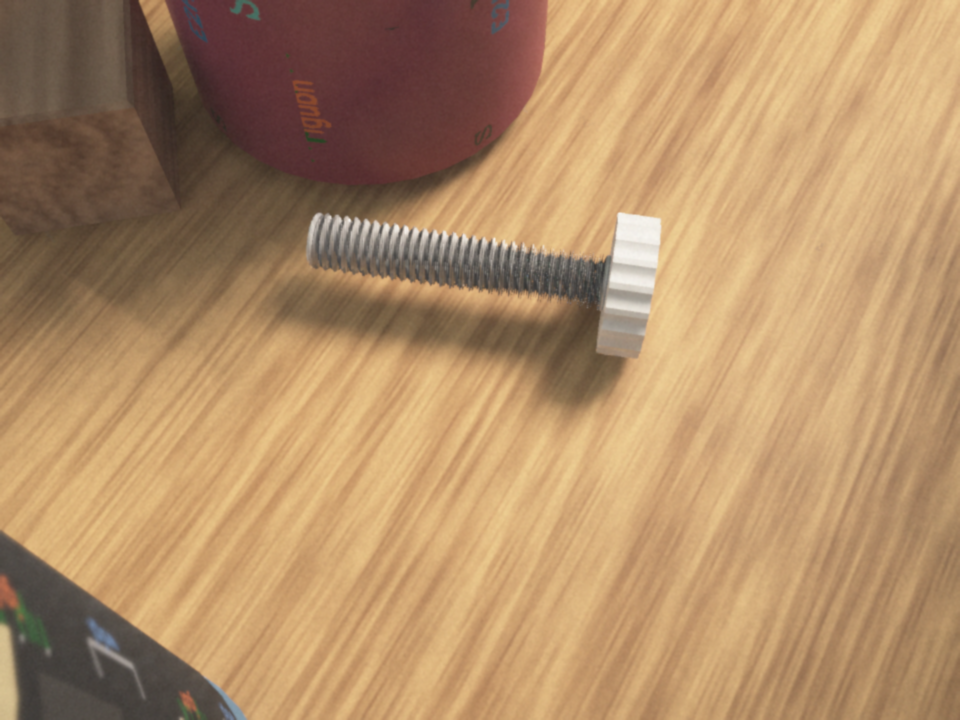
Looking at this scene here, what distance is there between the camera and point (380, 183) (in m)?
0.229

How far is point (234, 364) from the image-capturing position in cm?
21.6

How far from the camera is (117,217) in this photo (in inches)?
9.07

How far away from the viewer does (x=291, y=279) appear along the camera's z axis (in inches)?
8.88

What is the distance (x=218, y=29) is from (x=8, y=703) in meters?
0.150

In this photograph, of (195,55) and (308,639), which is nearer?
(308,639)

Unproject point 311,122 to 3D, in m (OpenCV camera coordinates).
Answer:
(-0.035, -0.049, 0.212)

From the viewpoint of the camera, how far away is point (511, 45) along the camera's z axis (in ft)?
0.702

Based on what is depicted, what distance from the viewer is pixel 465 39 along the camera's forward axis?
20.0cm

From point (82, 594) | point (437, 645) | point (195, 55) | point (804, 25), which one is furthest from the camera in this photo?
point (804, 25)

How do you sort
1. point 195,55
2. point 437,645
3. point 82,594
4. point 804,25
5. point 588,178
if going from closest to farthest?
point 82,594, point 437,645, point 195,55, point 588,178, point 804,25

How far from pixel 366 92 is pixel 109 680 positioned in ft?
0.433

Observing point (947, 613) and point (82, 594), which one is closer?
point (82, 594)

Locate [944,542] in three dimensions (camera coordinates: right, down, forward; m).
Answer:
(0.090, 0.035, 0.198)

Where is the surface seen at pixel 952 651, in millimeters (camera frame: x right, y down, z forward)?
(87, 54, 189)

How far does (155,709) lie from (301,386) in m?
0.103

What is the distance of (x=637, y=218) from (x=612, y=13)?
0.084 metres

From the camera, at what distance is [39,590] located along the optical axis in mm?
95

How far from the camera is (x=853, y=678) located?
0.612 feet

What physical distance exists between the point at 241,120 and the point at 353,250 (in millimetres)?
42

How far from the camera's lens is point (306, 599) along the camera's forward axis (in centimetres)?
19.3

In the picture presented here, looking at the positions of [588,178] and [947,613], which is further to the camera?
[588,178]

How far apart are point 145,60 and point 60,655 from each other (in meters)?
0.162
